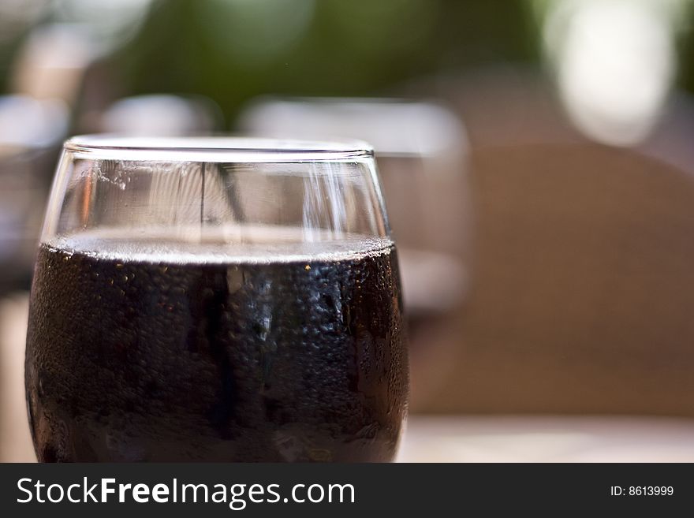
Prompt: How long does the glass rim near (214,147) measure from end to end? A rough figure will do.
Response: about 7cm

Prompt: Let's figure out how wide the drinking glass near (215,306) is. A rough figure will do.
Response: about 8cm

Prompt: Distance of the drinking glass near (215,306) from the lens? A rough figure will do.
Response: about 32cm

